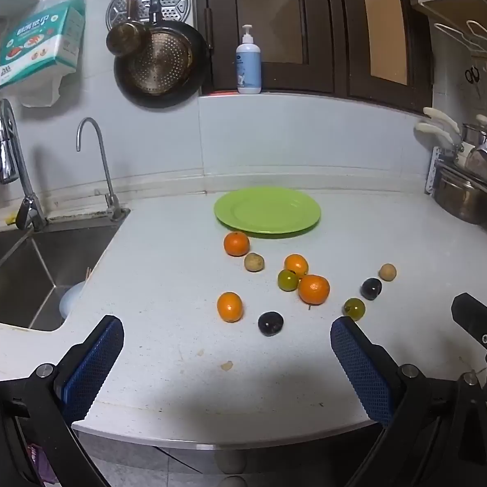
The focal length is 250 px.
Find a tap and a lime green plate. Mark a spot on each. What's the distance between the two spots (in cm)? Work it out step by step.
Tap: pixel (115, 213), depth ≈ 56.9 cm
Lime green plate: pixel (255, 209), depth ≈ 52.8 cm
Gap in the image plane ≈ 33.5 cm
Depth gap = 56.9 - 52.8 = 4.1 cm
Distance = sqrt(gap in the image plane^2 + depth gap^2) = sqrt(33.5^2 + 4.1^2) = 33.7 cm
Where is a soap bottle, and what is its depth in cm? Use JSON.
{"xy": [249, 54], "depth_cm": 46.0}
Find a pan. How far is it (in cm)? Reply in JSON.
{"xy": [160, 76], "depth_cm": 44.8}
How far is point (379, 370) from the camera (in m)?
0.065
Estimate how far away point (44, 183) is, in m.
0.608
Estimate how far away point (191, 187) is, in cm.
63.1
